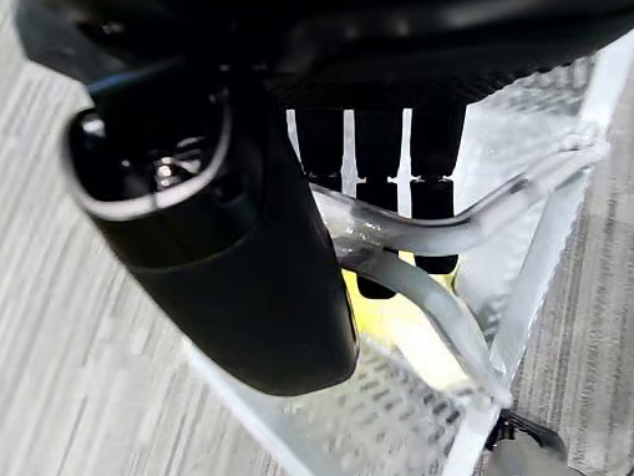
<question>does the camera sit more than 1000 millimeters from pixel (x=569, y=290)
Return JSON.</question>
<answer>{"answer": false}</answer>
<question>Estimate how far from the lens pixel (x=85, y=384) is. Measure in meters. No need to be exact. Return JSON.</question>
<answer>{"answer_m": 1.00}</answer>
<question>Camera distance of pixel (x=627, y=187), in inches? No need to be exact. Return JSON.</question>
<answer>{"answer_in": 21}</answer>
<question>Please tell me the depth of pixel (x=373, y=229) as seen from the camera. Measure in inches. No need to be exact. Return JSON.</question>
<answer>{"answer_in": 4}</answer>
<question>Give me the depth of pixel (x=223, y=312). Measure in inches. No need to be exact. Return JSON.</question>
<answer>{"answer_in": 3}</answer>
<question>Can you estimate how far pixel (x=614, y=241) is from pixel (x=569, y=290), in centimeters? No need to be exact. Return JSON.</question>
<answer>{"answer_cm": 10}</answer>
